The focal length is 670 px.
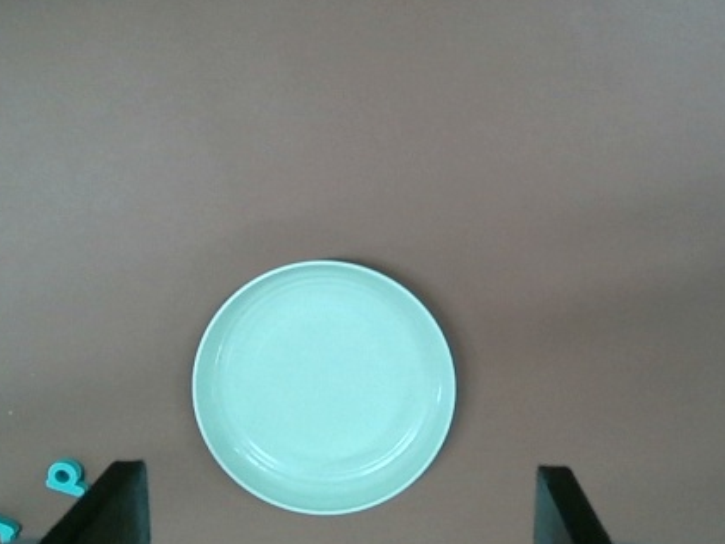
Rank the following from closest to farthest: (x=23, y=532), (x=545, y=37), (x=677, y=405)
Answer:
(x=545, y=37), (x=677, y=405), (x=23, y=532)

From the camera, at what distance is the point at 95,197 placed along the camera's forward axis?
0.52 meters

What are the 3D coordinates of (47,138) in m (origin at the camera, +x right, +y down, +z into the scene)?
(-0.240, -0.102, 0.513)

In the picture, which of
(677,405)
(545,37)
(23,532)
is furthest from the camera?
(23,532)

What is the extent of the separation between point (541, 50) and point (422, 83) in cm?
9.2

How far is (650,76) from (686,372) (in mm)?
232

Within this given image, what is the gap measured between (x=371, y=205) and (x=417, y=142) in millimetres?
60

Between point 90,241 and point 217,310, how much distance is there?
0.12m

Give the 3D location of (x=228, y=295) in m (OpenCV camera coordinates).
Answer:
(-0.104, 0.017, 0.527)

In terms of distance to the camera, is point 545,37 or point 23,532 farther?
point 23,532

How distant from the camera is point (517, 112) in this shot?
19.33 inches

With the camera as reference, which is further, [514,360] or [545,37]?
[514,360]

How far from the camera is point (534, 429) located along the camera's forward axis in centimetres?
53.2

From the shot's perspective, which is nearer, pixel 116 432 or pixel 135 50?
pixel 135 50

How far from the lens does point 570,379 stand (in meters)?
0.52

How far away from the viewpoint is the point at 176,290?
52.8cm

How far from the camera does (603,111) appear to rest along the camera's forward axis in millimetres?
487

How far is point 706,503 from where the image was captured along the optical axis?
53.3 cm

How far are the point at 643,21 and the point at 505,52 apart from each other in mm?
105

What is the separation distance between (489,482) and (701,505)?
0.17 meters

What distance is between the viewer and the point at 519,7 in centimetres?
47.8

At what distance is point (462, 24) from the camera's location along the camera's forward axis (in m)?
0.48

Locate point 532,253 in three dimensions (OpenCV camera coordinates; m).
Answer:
(0.132, -0.014, 0.508)
